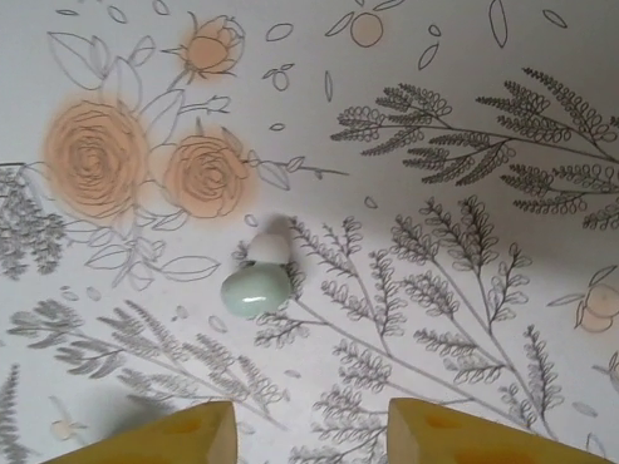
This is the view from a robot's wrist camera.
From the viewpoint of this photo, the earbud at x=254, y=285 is 15 centimetres away.
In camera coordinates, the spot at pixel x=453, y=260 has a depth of 14 centimetres.
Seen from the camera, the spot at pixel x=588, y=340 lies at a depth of 13 centimetres.
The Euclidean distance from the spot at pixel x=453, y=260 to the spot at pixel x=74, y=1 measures 15 centimetres.
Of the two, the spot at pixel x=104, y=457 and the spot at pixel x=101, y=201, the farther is the spot at pixel x=101, y=201.
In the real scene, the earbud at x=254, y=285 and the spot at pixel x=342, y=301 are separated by 3 centimetres, point to point.
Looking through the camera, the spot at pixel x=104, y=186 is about 17 centimetres away.
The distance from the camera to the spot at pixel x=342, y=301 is 15 centimetres.
